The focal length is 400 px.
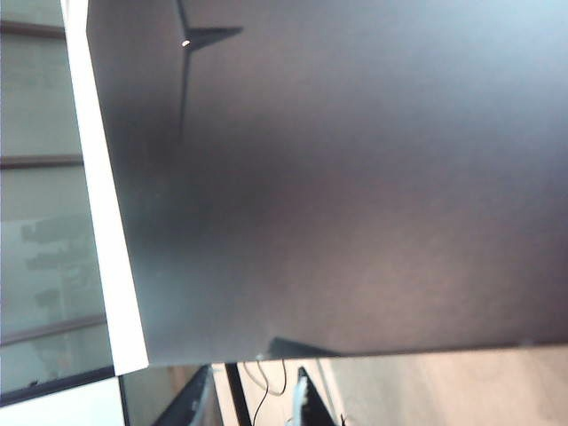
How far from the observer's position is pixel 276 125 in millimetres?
99

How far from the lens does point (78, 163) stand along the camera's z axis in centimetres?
215.6

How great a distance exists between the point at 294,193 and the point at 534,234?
0.06m

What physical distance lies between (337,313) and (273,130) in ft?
0.15

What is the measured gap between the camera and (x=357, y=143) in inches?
2.91

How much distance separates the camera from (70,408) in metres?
1.02

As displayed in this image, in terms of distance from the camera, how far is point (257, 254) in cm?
11.3

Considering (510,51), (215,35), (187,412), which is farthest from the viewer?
(215,35)

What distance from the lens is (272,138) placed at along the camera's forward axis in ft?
0.33

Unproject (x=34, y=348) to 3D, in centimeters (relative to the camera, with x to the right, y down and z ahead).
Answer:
(-114.4, 61.3, 181.5)

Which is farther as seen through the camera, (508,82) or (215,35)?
(215,35)

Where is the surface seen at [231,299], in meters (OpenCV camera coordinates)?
(-0.019, 0.029, 0.131)

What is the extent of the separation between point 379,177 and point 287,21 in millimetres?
44

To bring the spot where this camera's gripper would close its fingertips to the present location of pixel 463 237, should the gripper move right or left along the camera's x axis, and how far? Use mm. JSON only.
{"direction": "right", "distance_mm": 33}

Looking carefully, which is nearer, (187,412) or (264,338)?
(187,412)

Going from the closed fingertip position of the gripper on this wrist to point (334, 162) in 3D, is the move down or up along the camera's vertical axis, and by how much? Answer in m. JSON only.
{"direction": "up", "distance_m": 0.047}

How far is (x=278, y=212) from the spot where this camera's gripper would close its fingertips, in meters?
0.04

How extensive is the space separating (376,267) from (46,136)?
2478 mm

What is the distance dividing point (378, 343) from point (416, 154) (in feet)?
0.11

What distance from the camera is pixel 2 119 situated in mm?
2055

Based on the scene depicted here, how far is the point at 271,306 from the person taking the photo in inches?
4.23

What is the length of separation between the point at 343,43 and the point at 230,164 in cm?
6.0

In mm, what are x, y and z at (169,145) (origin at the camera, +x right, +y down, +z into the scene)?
(-52, -29, 176)

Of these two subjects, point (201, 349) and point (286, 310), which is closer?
point (286, 310)

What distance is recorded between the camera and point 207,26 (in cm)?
12.8

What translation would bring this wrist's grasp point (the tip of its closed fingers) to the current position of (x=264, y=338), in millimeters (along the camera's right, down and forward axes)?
(2, -2, 16)

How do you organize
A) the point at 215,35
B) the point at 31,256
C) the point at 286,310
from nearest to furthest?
the point at 286,310, the point at 215,35, the point at 31,256
